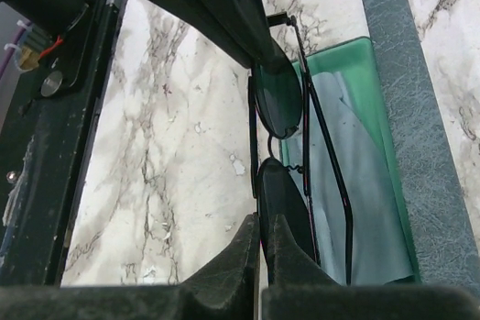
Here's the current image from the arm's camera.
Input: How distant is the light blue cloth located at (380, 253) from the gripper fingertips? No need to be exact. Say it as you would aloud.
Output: six centimetres
